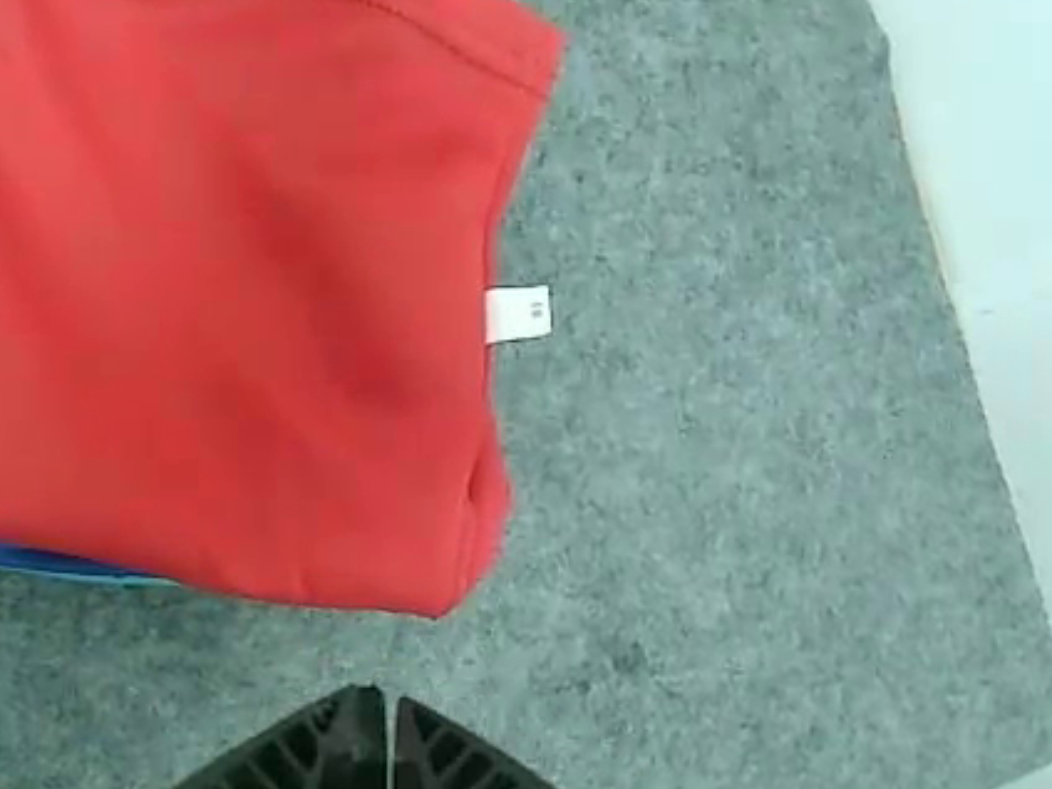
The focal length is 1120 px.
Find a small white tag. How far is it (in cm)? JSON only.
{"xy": [517, 313], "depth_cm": 27.4}
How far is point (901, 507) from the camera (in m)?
0.443
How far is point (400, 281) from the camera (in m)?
0.267
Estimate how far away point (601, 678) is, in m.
0.373
